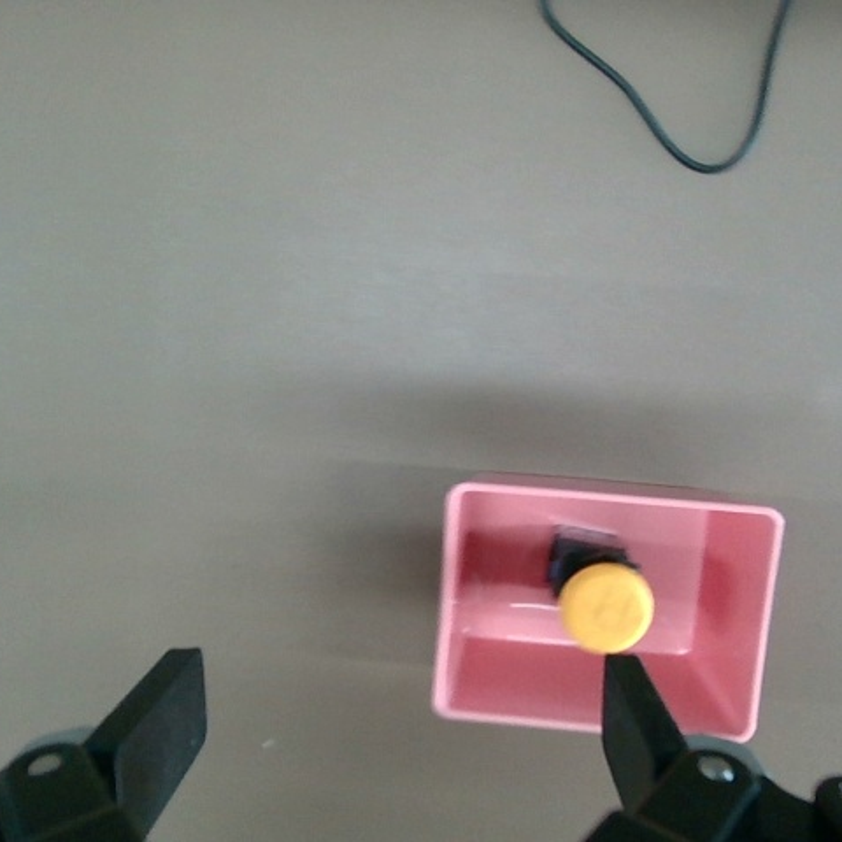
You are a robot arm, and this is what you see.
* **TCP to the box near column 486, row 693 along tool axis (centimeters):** 15.3
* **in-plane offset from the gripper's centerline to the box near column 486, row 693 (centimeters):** right: 2.7 and down: 8.9
